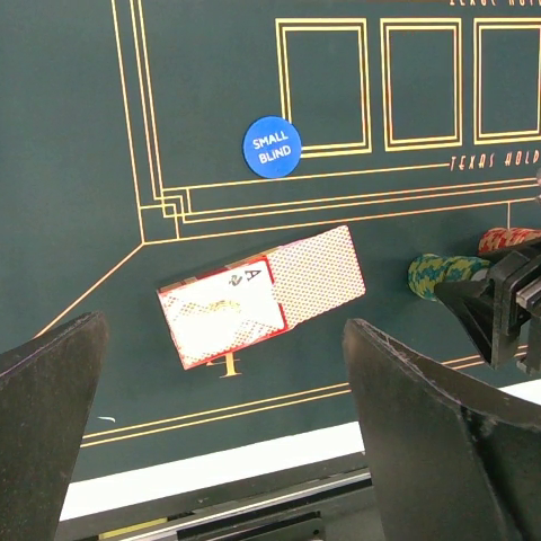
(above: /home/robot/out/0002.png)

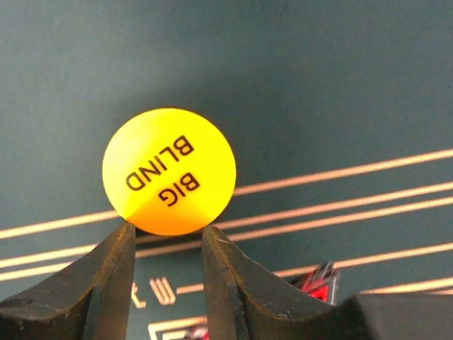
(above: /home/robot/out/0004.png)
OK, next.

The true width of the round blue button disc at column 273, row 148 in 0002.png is 50 mm.
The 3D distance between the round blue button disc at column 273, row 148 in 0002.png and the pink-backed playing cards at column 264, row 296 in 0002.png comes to 120 mm.
